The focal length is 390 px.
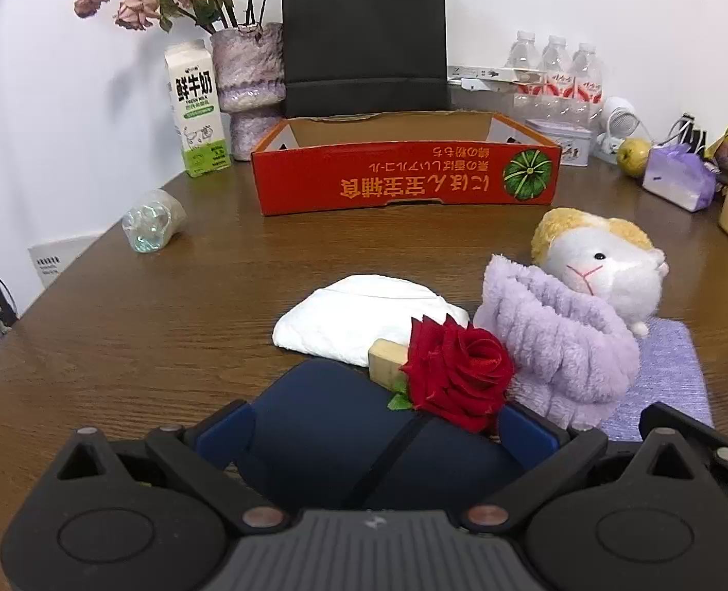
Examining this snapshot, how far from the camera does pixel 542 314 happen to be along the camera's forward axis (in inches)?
6.11

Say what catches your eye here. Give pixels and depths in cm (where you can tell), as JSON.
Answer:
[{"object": "red rose", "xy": [455, 371], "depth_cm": 15.3}, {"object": "purple cloth", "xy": [656, 373], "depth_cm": 17.7}, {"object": "dark navy case", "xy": [358, 451], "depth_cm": 13.2}, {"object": "lilac fluffy band", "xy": [558, 344]}, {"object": "folded white cloth", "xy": [363, 318], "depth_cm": 22.4}, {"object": "white-and-yellow plush hamster", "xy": [599, 261], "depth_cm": 17.3}]

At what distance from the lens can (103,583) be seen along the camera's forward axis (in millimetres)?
34

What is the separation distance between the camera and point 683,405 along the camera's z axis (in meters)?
0.154

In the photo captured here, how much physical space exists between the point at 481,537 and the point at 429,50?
1.983 ft

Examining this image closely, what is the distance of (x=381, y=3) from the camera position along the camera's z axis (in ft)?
1.495

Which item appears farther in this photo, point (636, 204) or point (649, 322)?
point (636, 204)

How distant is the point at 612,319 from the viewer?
15.1 cm

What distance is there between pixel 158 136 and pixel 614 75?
95.3 centimetres

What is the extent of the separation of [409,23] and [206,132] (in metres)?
0.362

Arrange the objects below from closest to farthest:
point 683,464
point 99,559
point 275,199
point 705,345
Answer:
1. point 99,559
2. point 683,464
3. point 705,345
4. point 275,199

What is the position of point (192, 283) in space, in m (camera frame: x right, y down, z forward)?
(-0.144, -0.011, 0.300)

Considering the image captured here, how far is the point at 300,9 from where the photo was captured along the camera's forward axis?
468 millimetres

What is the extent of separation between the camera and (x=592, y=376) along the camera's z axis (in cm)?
13.2

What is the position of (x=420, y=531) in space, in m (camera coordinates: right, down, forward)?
(0.009, 0.038, 0.054)

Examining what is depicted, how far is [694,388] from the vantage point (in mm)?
162

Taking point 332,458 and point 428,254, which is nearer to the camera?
point 332,458

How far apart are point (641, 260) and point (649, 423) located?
0.322 feet
